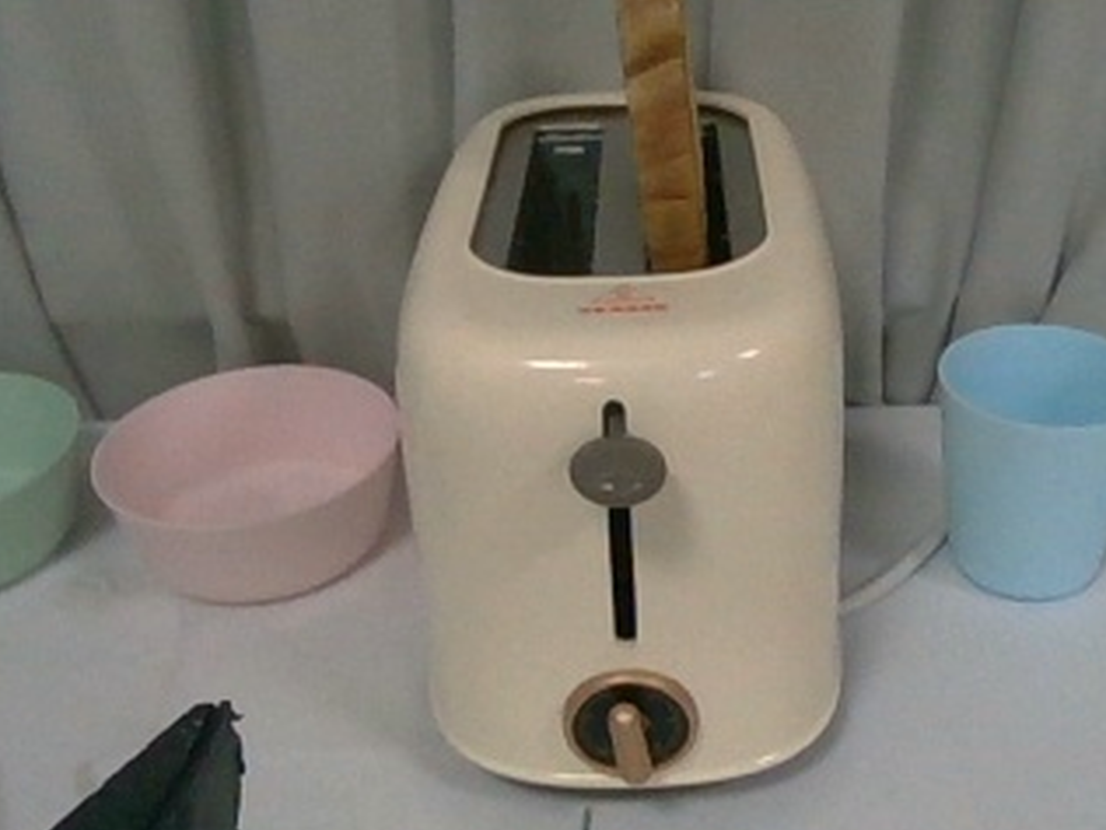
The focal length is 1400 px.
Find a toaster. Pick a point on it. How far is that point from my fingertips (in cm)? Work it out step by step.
Where the fingertips would meet: at (748, 712), depth ≈ 10.0 cm
Toaster: at (617, 425), depth ≈ 36.1 cm
Forward = object depth − fingertip depth = 36.1 − 10.0 = 26.1 cm
Right of the fingertips ≈ -1.3 cm
Down from the fingertips ≈ -1.6 cm
Straight-line distance = √(forward² + right² + down²) = √(26.1² + (-1.3)² + (-1.6)²) = 26.2 cm
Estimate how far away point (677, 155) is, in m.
0.416
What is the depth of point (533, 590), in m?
0.390
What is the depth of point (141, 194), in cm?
56.2
